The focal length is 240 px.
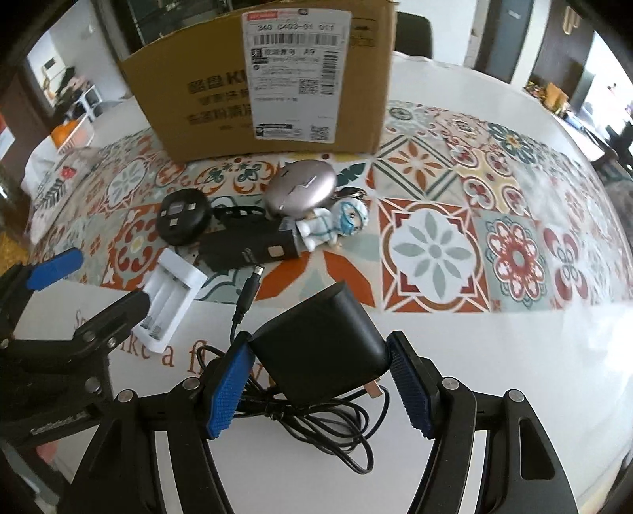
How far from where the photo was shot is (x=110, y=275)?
187 mm

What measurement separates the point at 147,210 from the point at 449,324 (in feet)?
1.015

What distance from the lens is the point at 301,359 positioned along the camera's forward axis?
0.100 m

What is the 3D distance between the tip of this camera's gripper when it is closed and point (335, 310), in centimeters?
4.0

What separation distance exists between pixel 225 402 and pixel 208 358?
0.093 metres

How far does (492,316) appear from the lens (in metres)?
0.153

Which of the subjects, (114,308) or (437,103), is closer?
(114,308)

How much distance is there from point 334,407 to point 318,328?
0.248ft

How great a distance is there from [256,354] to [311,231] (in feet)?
0.306

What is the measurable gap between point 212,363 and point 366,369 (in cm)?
6.5

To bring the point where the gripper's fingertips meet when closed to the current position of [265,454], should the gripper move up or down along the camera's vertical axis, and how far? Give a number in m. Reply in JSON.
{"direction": "down", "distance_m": 0.087}

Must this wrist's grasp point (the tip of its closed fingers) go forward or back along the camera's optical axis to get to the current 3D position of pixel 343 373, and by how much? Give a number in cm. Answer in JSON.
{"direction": "back", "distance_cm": 3.2}

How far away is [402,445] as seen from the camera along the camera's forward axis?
0.413 feet

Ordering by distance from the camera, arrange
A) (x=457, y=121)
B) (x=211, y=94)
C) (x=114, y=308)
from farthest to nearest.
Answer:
(x=457, y=121) → (x=211, y=94) → (x=114, y=308)

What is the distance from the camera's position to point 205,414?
0.062 m

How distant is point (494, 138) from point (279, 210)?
317 mm

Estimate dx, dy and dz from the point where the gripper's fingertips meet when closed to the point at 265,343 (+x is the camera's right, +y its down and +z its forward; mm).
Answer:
(-25, -5, -27)

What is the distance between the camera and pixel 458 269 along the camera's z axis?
170 millimetres

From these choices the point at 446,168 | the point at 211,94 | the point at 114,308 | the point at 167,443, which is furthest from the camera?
the point at 446,168

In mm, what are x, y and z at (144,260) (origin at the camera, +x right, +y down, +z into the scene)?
(-168, -11, 190)

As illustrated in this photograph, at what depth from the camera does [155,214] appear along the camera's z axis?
211mm

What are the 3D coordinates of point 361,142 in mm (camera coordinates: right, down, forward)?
(38, -120, 201)

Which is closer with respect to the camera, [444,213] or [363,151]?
[444,213]

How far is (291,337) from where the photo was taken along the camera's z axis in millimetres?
100

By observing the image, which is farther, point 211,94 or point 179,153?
point 179,153

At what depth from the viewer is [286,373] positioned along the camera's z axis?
0.102m

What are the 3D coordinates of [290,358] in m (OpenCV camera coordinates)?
(-0.013, 0.037, 0.101)
